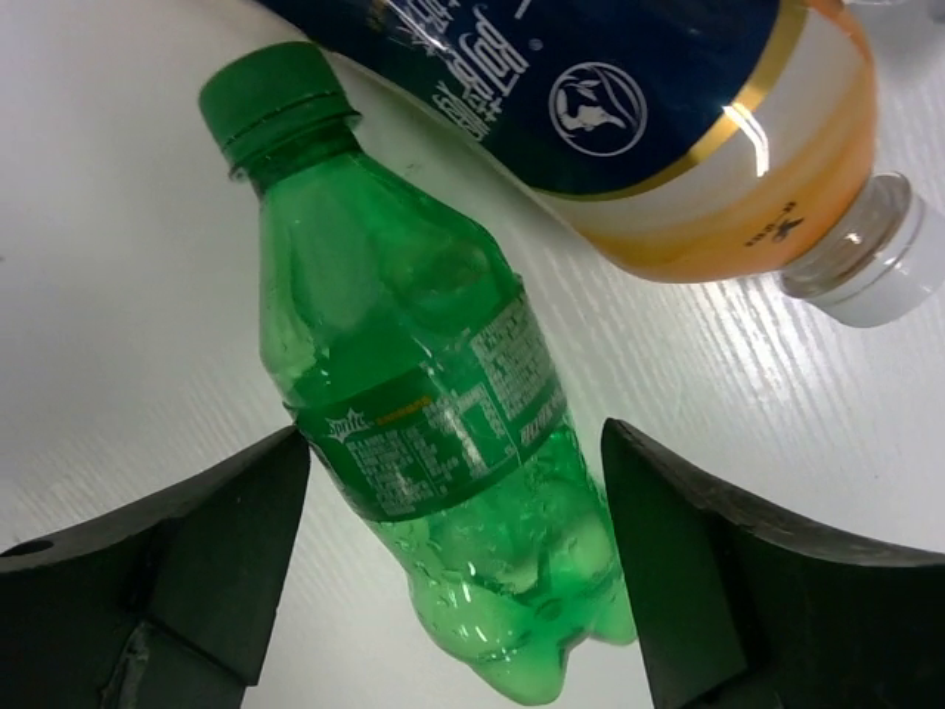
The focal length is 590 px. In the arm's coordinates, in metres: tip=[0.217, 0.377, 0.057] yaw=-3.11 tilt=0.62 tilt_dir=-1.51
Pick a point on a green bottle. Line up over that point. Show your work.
Green bottle: pixel (408, 362)
Where the gripper would land: (454, 434)
Offset right in the picture ≈ -0.006 m
Offset up in the picture ≈ 0.027 m
Picture right, in the arm's axes = (cos(yaw), sin(yaw)) = (cos(-3.11), sin(-3.11)) = (-1.000, -0.032)
Picture up, in the arm's axes = (-sin(yaw), cos(yaw)) = (0.032, -1.000)
Move = offset right × picture right + offset up × picture up = -0.006 × (-1.000, -0.032) + 0.027 × (0.032, -1.000) = (0.007, -0.027) m
New position = tip + move = (0.217, 0.377) + (0.007, -0.027) = (0.224, 0.350) m
Length of the move = √(0.007² + (-0.027)²) = 0.028 m
Lined up before the move (within 0.02 m)? 0.028 ≥ 0.02, so no
